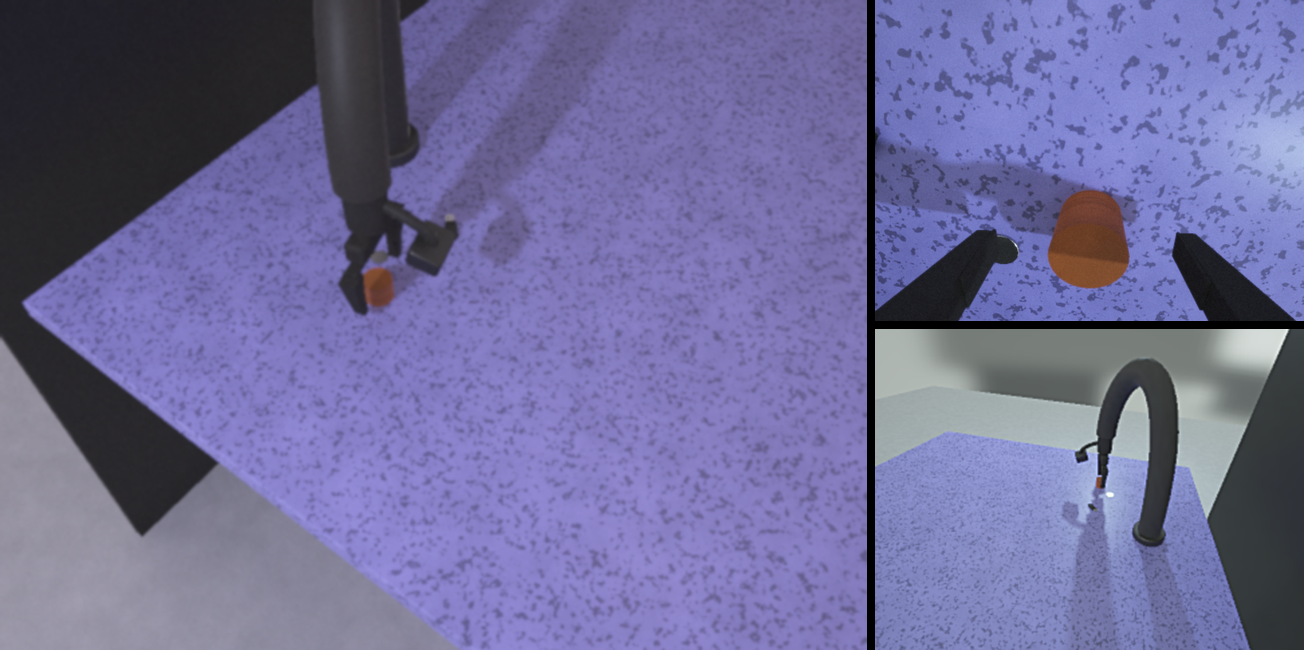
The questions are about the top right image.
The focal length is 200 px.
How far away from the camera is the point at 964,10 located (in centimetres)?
8.6

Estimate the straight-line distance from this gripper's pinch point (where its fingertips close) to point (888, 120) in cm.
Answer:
12.1

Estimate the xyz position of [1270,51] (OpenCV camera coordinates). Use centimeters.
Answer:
(7.9, -4.8, 8.7)

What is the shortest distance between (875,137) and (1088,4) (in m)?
0.126

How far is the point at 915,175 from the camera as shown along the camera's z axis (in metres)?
0.113

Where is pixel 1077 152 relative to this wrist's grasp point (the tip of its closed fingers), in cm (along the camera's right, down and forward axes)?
(-0.5, -4.4, 0.8)

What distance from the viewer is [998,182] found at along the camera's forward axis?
113 millimetres

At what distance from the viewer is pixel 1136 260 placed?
12.6 centimetres

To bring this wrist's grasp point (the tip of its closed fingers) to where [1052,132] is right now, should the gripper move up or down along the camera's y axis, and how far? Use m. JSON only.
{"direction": "up", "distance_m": 0.055}

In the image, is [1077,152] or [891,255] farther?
[891,255]

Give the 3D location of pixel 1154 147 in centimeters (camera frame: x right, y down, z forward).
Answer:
(3.4, -0.7, 10.2)

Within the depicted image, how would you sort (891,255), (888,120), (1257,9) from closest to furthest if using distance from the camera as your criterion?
(1257,9), (888,120), (891,255)

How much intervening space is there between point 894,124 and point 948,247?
0.265 feet

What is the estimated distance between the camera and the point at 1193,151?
0.336ft

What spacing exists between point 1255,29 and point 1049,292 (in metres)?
0.187

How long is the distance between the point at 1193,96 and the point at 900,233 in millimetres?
190

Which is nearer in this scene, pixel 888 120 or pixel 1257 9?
pixel 1257 9

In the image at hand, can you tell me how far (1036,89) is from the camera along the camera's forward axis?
9.6cm

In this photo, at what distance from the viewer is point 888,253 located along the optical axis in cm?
13.3

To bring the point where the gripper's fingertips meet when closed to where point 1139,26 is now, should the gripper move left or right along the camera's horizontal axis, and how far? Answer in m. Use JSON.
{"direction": "right", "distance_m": 0.023}

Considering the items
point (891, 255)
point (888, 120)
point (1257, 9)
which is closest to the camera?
point (1257, 9)

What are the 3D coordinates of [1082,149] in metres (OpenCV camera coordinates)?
(-0.004, -0.006, 0.104)

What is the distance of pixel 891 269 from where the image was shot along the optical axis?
13.8 centimetres

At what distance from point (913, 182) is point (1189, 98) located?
0.158 metres

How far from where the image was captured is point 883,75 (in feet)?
0.317

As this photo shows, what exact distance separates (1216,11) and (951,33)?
0.380 feet

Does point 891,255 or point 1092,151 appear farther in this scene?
point 891,255
